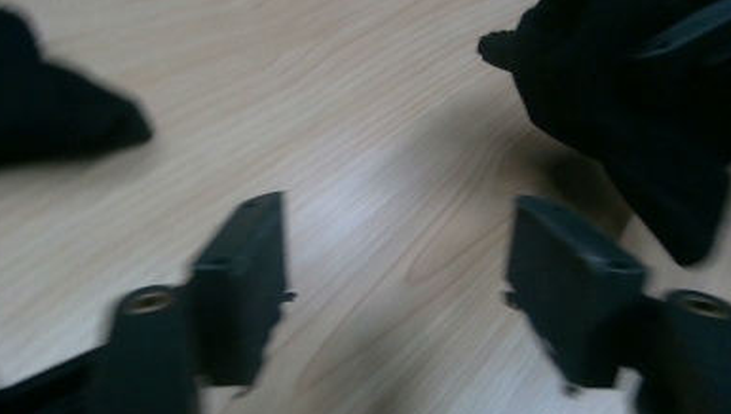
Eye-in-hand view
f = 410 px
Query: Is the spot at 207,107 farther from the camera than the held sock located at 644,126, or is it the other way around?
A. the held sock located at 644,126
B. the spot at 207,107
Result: B
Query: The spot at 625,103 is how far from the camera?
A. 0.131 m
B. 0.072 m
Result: A
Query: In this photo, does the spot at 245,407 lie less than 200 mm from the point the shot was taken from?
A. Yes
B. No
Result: A
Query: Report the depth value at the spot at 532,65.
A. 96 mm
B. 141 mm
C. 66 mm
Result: B
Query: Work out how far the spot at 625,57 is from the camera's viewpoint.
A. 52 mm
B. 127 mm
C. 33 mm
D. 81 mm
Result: B
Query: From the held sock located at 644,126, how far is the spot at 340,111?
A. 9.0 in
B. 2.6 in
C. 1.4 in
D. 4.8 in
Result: D
